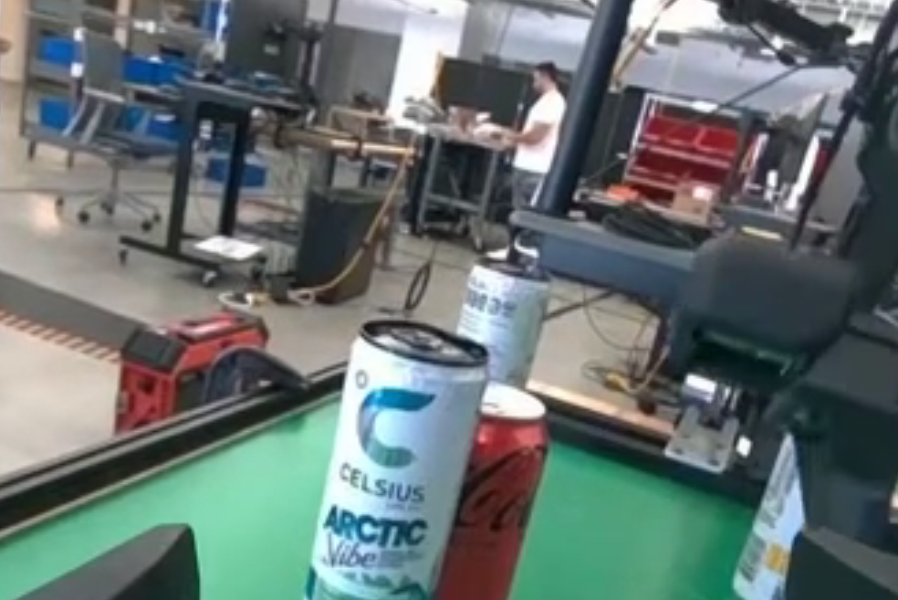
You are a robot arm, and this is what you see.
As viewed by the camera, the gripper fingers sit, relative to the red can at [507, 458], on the left.
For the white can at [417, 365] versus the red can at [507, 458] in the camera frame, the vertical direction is up.
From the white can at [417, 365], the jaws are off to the right as seen in the photo.
